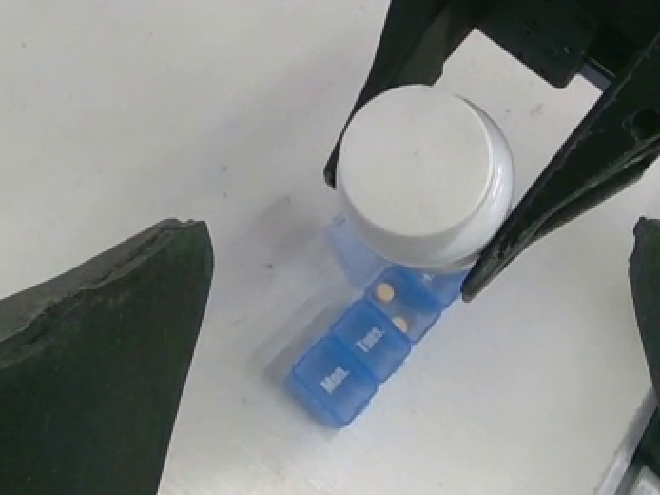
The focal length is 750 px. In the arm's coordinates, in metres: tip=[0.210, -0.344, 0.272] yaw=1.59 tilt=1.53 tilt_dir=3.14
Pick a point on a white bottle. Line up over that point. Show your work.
White bottle: pixel (425, 157)
Where the gripper would land: (207, 490)
Error right in the picture ≈ 0.010 m
Error up in the picture ≈ 0.035 m
Picture right, in the arm's axes = (cos(yaw), sin(yaw)) = (cos(1.59), sin(1.59)) = (-0.019, 1.000)
Picture up, in the arm's axes = (-sin(yaw), cos(yaw)) = (-1.000, -0.019)
Move = error right * picture right + error up * picture up = 0.010 * (-0.019, 1.000) + 0.035 * (-1.000, -0.019) = (-0.035, 0.009) m
Goal = tip + move = (0.210, -0.344) + (-0.035, 0.009) = (0.175, -0.335) m
Distance to move = sqrt((-0.035)^2 + 0.009^2) = 0.036 m
Lined up to begin with (within 0.02 m)? 0.036 >= 0.02, so no
